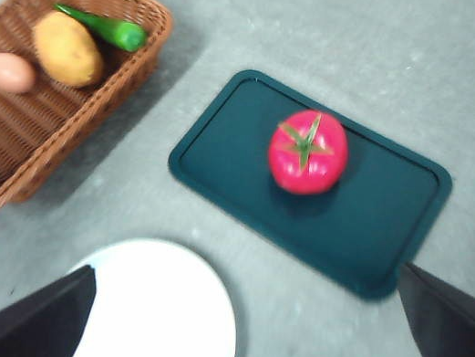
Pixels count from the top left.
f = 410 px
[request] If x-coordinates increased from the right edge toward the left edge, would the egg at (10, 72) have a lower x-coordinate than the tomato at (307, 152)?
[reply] no
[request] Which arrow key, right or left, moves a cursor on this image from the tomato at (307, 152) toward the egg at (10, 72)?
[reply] left
